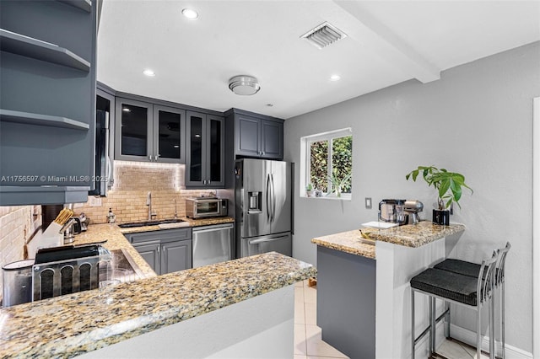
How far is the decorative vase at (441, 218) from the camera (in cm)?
222.1
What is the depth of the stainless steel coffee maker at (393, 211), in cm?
238.9
